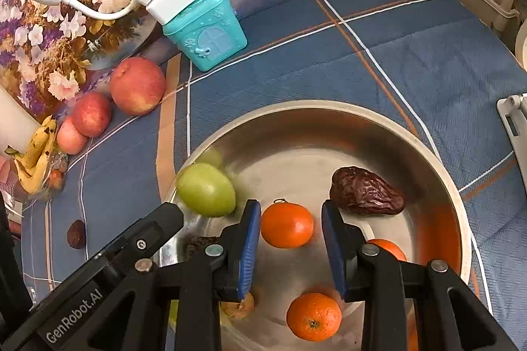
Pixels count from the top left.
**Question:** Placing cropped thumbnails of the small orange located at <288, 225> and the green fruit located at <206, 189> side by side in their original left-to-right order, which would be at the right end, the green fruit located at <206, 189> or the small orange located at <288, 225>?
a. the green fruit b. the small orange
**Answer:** b

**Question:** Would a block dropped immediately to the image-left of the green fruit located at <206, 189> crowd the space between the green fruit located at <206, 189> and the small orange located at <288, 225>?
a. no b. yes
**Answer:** a

